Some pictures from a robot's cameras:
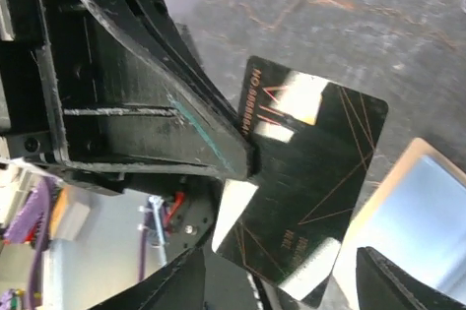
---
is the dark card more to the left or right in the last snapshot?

right

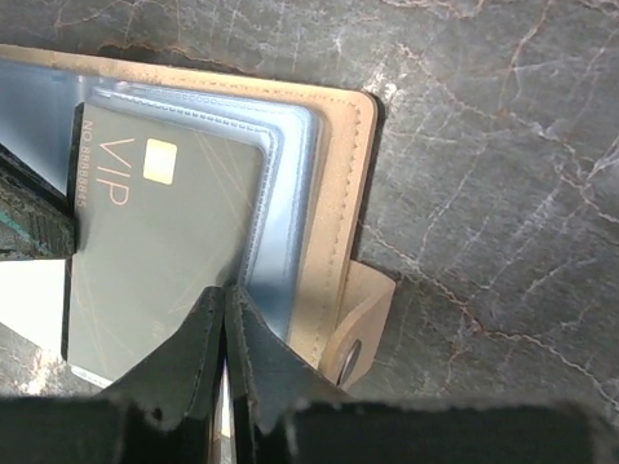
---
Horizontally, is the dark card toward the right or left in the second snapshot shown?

left

